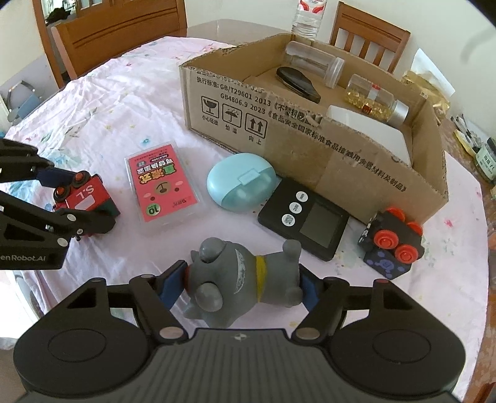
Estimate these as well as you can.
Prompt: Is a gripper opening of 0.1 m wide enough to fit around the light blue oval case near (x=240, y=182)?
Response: yes

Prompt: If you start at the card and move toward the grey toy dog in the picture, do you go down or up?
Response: down

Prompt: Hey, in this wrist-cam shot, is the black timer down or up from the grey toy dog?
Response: up

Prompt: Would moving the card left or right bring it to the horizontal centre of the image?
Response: right

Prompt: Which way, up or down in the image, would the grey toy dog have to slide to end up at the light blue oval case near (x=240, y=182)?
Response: up

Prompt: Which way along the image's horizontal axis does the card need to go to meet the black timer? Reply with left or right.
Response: right

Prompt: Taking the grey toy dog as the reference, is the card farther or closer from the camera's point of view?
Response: farther

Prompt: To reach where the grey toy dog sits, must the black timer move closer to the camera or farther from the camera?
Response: closer

